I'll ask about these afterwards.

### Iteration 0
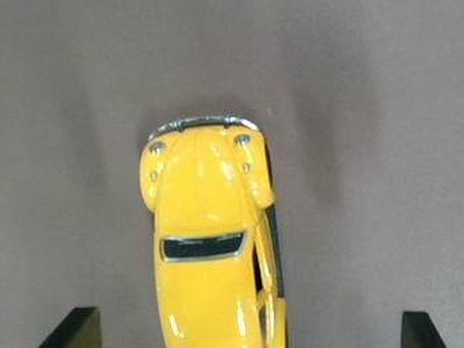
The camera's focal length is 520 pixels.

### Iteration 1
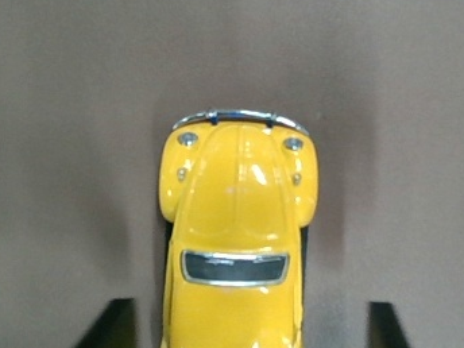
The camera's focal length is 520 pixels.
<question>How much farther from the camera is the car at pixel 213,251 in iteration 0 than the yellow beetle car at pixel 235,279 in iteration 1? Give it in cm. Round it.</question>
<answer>3</answer>
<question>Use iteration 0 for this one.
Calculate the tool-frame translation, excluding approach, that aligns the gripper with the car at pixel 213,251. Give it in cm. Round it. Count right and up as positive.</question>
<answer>[-1, 2]</answer>
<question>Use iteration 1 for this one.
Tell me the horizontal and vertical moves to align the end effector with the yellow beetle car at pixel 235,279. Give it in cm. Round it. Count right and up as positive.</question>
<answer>[0, 2]</answer>
